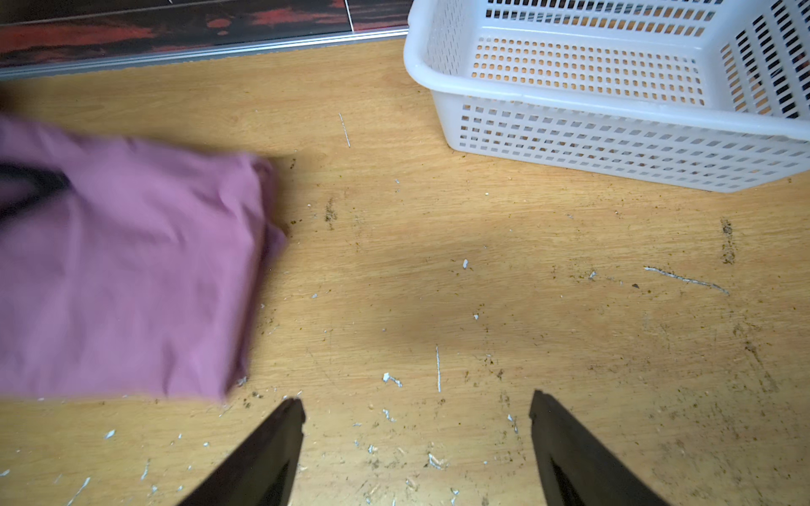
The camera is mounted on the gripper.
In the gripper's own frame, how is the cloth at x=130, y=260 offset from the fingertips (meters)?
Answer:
left 0.227, down 0.022, forward 0.139
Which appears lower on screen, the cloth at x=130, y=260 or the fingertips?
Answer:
The fingertips.
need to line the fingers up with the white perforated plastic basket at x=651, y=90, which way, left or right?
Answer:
right
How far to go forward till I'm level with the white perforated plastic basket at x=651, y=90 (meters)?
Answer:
0.299
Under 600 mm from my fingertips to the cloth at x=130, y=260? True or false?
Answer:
True.
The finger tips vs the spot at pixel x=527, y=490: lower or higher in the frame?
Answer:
Higher.
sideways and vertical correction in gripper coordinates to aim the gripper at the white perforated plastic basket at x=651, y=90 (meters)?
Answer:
right 0.271, up 0.097
